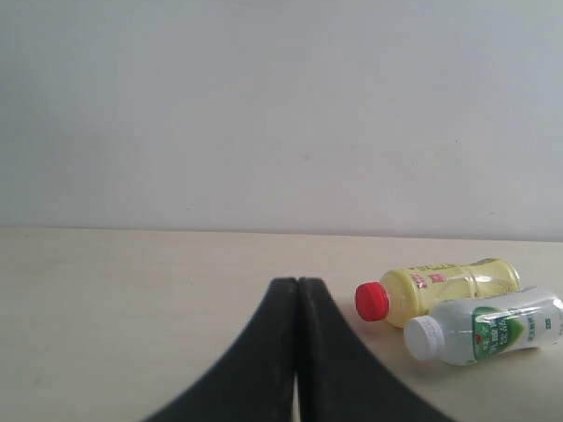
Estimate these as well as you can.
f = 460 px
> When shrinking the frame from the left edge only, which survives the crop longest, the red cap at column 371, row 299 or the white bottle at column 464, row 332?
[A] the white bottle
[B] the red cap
A
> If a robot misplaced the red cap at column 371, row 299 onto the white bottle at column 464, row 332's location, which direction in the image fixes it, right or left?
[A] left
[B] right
A
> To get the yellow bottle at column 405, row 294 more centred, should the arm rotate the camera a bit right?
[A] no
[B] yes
B
